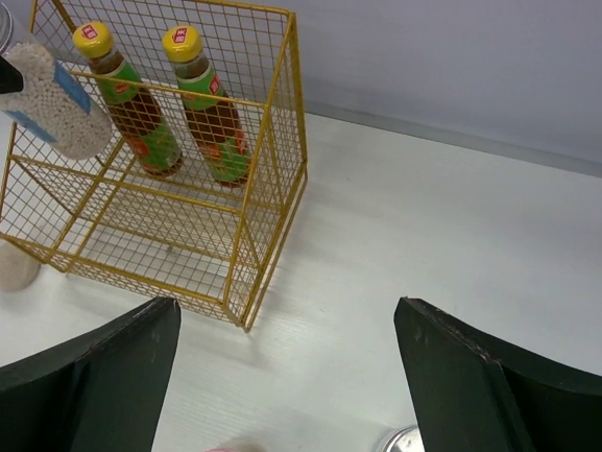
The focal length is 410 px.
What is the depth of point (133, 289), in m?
0.492
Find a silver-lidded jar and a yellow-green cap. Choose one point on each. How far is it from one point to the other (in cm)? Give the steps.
Silver-lidded jar: pixel (53, 106), depth ≈ 32.2 cm
Yellow-green cap: pixel (181, 42), depth ≈ 33.8 cm
Offset in the image plane ≈ 11.3 cm
Depth offset = 33.8 − 32.2 = 1.6 cm
Distance = √(offset in the image plane² + depth offset²) = √(11.3² + 1.6²) = 11.4 cm
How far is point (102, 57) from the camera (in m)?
0.364
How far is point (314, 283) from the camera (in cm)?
47.4
